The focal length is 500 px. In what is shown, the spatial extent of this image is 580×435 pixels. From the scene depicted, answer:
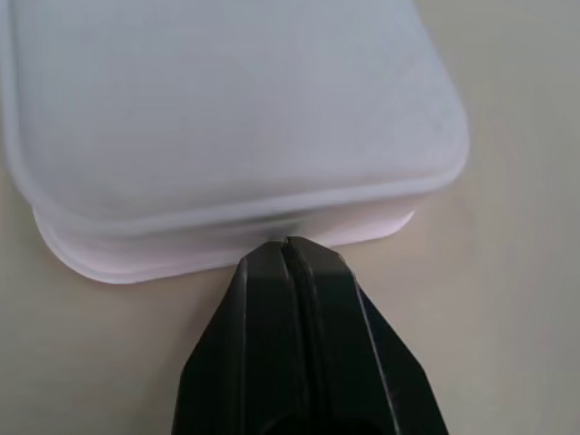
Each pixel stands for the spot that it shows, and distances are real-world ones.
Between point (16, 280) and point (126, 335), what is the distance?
0.02 m

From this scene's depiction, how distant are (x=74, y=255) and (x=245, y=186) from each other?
3.6cm

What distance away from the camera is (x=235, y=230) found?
0.08 metres

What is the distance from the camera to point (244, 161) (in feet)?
0.28

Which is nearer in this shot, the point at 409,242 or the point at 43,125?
the point at 43,125

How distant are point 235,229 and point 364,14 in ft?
0.20

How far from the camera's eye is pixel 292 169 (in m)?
0.09

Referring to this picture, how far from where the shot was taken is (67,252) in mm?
89

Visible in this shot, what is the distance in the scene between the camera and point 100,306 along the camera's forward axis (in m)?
0.09

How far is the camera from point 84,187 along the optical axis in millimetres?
77

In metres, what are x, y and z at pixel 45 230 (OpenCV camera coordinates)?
(-0.045, 0.002, 0.088)

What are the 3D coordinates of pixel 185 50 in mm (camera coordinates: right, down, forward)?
(-20, -32, 94)

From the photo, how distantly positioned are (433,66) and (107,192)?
0.07 metres

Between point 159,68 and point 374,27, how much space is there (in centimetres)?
4.8

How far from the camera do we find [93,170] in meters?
0.08

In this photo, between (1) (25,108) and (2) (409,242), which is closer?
(1) (25,108)

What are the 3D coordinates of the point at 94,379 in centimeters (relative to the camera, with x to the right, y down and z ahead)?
(-3.4, 2.9, 8.5)

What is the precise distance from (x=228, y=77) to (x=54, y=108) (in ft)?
0.10

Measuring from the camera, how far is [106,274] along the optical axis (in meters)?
0.09

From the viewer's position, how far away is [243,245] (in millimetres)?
88

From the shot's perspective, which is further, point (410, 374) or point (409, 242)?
point (409, 242)
